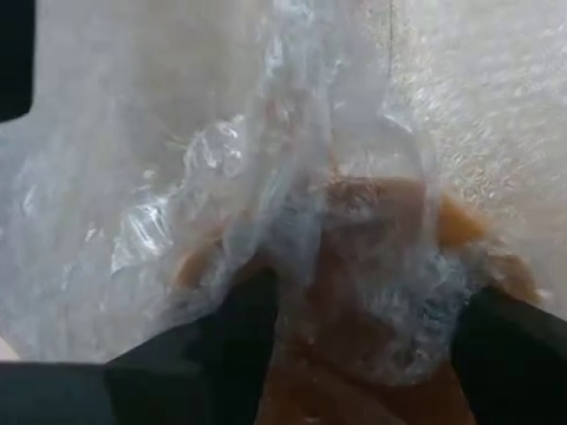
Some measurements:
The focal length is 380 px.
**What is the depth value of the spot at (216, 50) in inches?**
Approx. 5.9 inches

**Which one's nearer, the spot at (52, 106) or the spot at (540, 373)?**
The spot at (540, 373)

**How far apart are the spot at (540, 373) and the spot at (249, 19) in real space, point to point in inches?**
Approx. 5.7 inches

